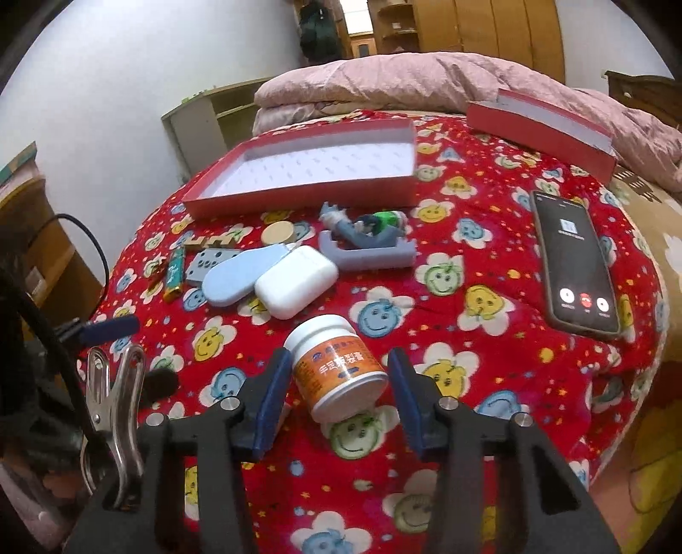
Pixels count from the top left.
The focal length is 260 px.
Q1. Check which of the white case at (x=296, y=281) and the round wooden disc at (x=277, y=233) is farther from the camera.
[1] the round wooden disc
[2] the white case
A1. [1] the round wooden disc

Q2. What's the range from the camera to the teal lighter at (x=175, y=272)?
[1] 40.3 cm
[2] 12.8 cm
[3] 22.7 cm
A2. [3] 22.7 cm

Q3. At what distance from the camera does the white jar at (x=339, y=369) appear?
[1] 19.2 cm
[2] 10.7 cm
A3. [2] 10.7 cm

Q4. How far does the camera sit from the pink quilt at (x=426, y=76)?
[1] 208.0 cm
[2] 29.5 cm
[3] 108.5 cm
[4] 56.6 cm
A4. [4] 56.6 cm

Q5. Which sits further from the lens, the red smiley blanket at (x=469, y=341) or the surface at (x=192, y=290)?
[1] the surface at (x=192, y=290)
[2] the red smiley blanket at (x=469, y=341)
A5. [1] the surface at (x=192, y=290)

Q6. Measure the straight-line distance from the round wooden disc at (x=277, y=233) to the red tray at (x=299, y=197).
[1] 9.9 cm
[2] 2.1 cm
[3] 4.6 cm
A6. [3] 4.6 cm

